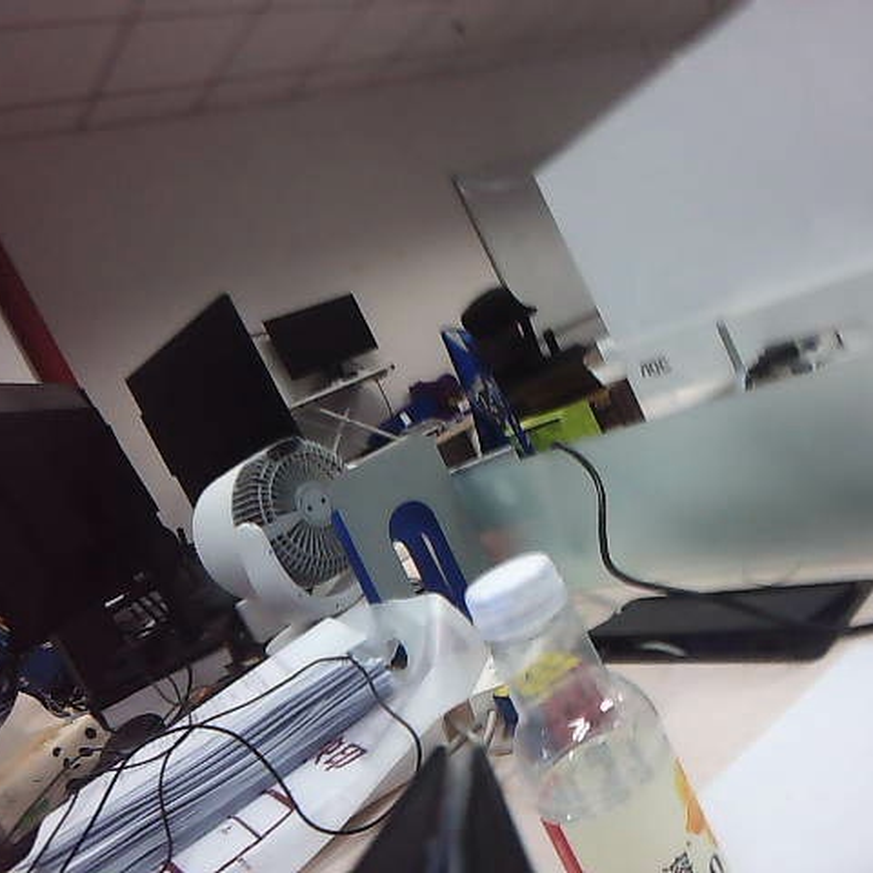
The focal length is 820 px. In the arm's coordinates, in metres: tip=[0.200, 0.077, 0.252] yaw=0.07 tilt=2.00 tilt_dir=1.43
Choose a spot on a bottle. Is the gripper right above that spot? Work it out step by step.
Bottle: at (597, 746)
Spot straight below the gripper: below the image
Gap right in the image: about -0.015 m
Gap up in the image: about 0.227 m
Image right, in the arm's axes = (cos(yaw), sin(yaw)) = (cos(0.07), sin(0.07)) = (0.998, 0.070)
Image up, in the arm's axes = (-sin(yaw), cos(yaw)) = (-0.070, 0.998)
Move = gap right * image right + gap up * image up = -0.015 * (0.998, 0.070) + 0.227 * (-0.070, 0.998) = (-0.031, 0.225) m
Goal = tip + move = (0.200, 0.077) + (-0.031, 0.225) = (0.169, 0.302) m
Distance to move = sqrt((-0.031)^2 + 0.225^2) = 0.227 m
Lined up (within 0.02 m)? 0.227 >= 0.02, so no
